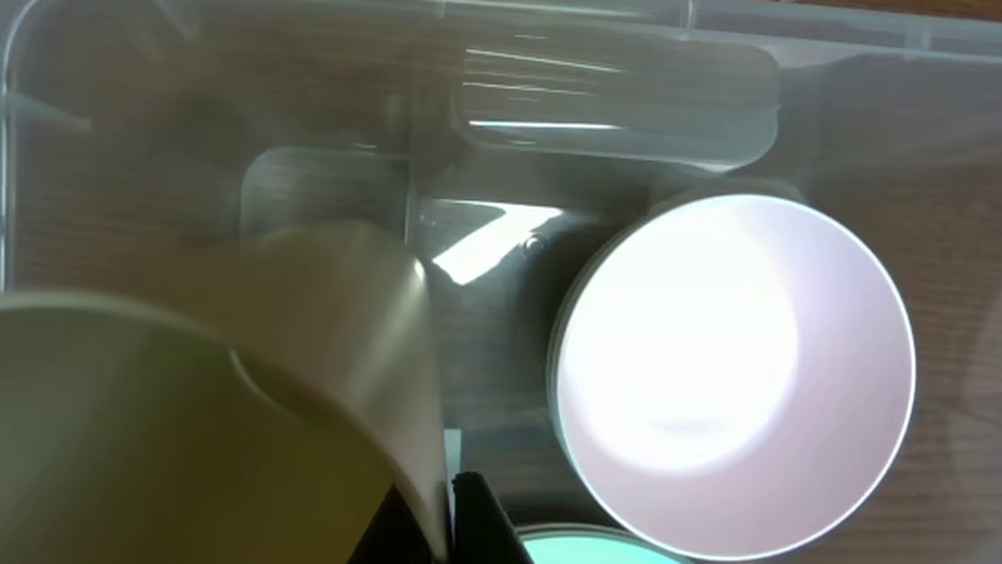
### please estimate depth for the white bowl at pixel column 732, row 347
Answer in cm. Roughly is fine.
21 cm.

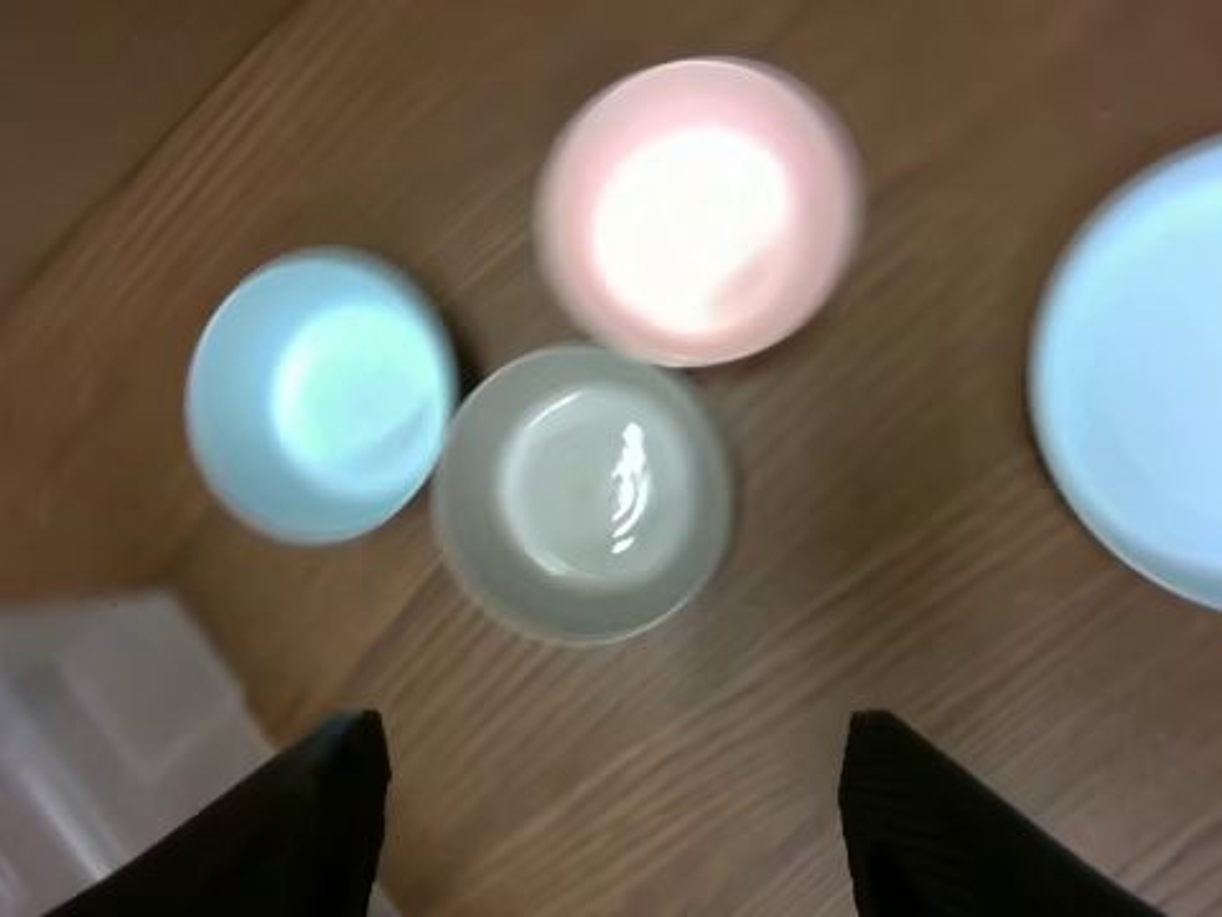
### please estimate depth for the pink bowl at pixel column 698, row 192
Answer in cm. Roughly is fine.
36 cm.

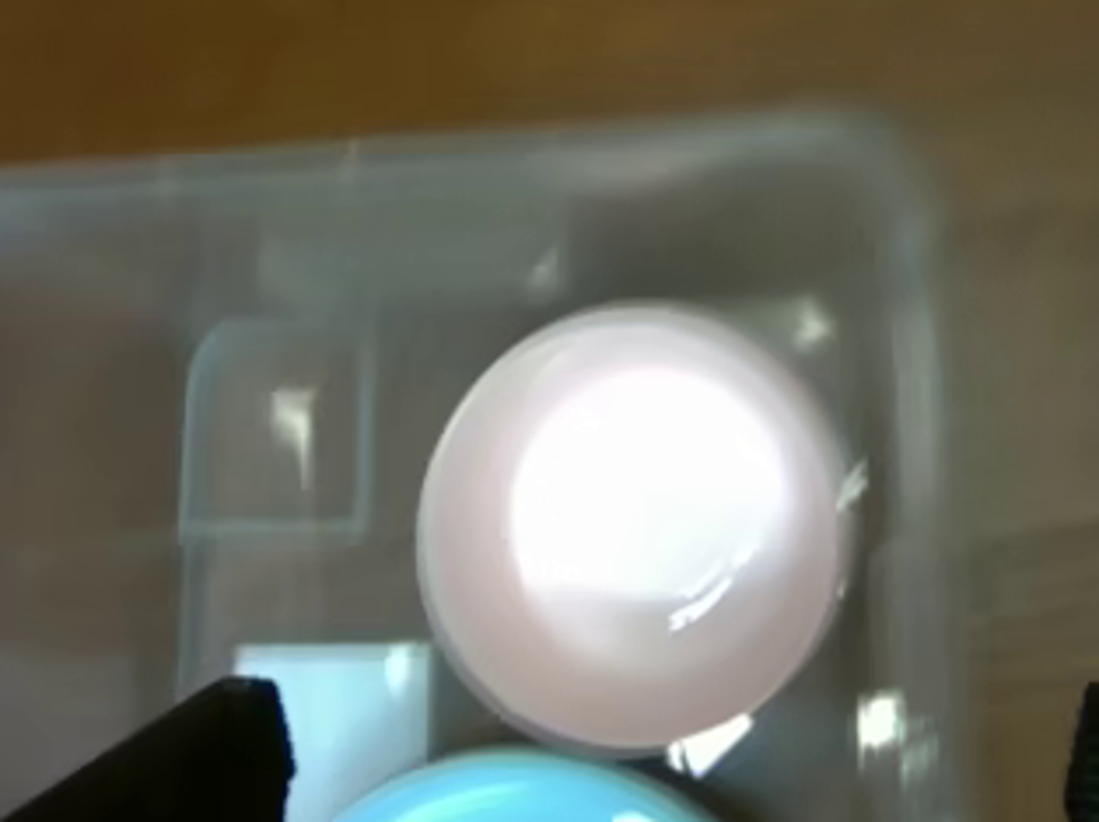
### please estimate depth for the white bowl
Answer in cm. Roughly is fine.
32 cm.

